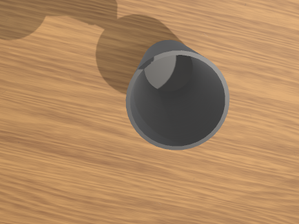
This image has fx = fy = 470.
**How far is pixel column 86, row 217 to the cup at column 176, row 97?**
Around 16.1cm.

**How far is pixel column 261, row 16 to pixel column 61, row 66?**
Around 18.6cm.

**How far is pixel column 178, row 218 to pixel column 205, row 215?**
Around 2.7cm.

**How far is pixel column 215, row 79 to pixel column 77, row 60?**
Around 14.7cm.

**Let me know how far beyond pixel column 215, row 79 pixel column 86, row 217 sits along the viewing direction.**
Something like 14.0cm.

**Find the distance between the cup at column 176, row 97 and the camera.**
Roughly 41.8cm.

